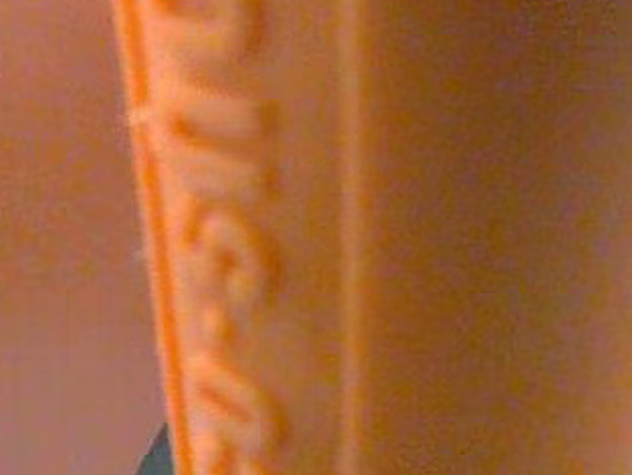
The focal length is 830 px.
**Question:** Judging from the image, how far is the spot at 465,19 from the spot at 550,209, in inches? Answer in JSON.
**Answer:** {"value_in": 0.5}

**Question:** Judging from the image, how far is the spot at 245,362 from the spot at 463,455, in inches? Answer in JSON.
**Answer:** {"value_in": 0.7}

**Question:** Judging from the image, how far is the spot at 166,249 from the spot at 265,217, in inches? Answer in JSON.
**Answer:** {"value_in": 0.4}

**Question:** Please tell me the depth of the spot at 245,362 as seen from the camera. Give it in inches. Answer in JSON.
**Answer:** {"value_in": 2.3}

**Question:** In this picture, how far from the camera is the spot at 465,19, in inches? Answer in JSON.
**Answer:** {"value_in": 1.8}

